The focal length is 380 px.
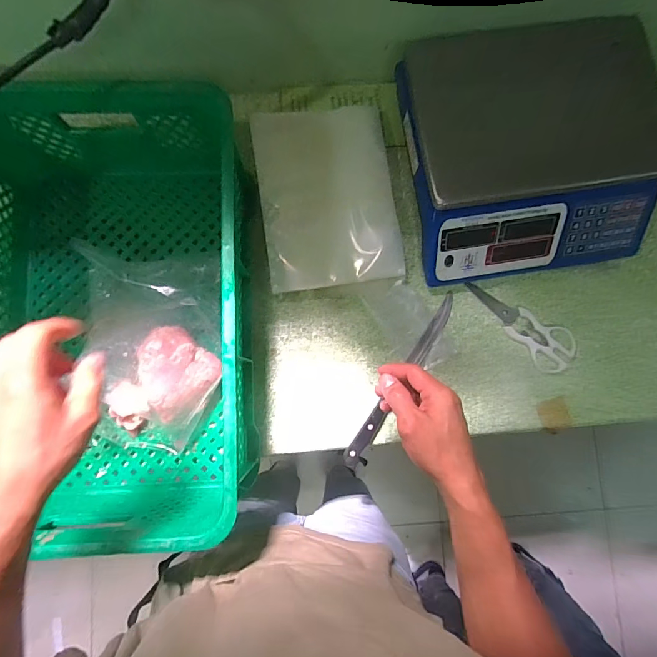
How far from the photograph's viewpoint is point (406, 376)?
1.326 feet

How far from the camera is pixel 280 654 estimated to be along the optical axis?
26.9 cm

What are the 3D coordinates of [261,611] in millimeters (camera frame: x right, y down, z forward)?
(-57, 244, 322)

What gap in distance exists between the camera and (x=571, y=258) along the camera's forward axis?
1.835ft

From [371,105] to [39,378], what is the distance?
1.983 ft

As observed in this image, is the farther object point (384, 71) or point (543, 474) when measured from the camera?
point (543, 474)

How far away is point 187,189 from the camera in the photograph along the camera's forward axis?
60.4cm

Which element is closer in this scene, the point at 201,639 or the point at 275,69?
the point at 201,639

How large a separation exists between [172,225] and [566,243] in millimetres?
587

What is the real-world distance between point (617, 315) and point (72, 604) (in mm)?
1752

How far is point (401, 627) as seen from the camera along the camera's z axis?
0.324 metres

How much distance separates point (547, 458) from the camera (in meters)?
1.427

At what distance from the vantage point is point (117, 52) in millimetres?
554

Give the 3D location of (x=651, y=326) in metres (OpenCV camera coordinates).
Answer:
(0.506, -0.002, 0.573)

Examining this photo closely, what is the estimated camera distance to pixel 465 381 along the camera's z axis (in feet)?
1.870

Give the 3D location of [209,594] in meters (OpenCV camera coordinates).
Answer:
(-0.121, 0.271, 0.383)

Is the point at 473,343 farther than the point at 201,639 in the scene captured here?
Yes

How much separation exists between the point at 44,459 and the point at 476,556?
36.7cm

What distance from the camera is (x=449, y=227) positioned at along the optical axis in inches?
20.13

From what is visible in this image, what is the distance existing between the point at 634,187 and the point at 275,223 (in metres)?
0.503

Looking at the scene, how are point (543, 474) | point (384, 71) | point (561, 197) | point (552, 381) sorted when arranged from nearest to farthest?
point (561, 197), point (552, 381), point (384, 71), point (543, 474)

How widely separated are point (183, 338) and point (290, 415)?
0.186 meters

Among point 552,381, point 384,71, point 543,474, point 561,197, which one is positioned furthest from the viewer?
point 543,474
